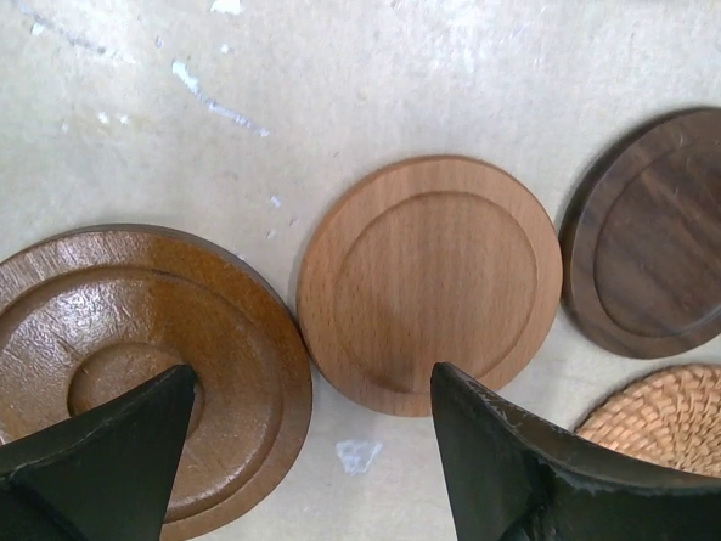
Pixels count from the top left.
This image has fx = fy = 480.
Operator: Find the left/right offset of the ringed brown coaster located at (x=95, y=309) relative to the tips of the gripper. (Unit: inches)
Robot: left: 2.4 in
